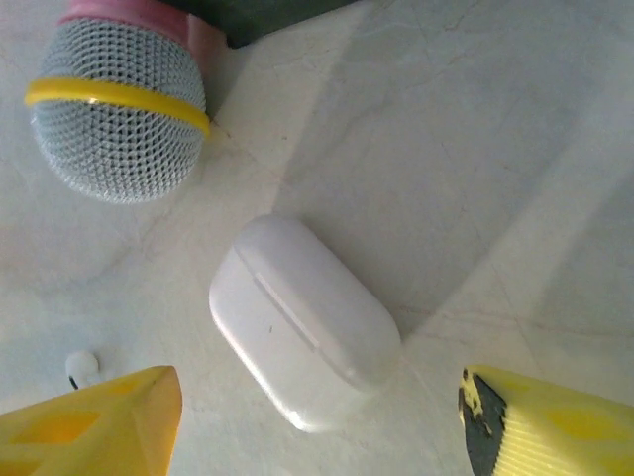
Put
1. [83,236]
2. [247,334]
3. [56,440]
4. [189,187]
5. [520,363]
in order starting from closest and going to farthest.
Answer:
[56,440], [520,363], [247,334], [189,187], [83,236]

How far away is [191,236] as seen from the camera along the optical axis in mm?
153

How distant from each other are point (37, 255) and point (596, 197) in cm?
27.0

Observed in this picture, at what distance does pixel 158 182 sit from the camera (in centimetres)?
12.3

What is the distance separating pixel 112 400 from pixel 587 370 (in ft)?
0.325

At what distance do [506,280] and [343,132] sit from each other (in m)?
0.059

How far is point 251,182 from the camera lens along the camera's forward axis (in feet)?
0.437

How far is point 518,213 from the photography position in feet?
0.293

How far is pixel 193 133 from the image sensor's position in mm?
122

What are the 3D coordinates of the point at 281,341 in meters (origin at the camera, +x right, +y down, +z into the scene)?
(-0.008, 0.027, 0.104)

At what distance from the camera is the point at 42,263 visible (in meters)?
0.228

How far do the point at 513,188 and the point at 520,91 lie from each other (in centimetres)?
2.2

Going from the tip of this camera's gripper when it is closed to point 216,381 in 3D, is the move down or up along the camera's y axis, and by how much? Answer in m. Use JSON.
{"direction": "down", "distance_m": 0.021}

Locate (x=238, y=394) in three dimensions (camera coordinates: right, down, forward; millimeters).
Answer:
(-28, 58, 146)

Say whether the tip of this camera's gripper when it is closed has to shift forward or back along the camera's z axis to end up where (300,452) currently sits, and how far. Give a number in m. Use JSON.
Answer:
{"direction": "forward", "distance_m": 0.039}

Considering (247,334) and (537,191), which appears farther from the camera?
(247,334)

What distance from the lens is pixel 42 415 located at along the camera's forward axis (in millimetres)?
69

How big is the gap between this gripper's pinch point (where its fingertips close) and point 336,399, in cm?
1.0

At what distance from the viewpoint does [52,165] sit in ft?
0.382

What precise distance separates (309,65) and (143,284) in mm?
118

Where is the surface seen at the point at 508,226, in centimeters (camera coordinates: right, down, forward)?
(4.6, -0.3, 9.1)

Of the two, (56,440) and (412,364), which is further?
(412,364)

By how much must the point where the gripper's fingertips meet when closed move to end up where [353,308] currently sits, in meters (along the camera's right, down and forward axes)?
(0.009, -0.018, 0.005)

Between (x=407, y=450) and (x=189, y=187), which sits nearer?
(x=407, y=450)

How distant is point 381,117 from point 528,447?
0.081 meters

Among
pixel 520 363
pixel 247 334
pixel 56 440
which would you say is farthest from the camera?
pixel 247 334

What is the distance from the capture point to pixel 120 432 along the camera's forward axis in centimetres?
6.7
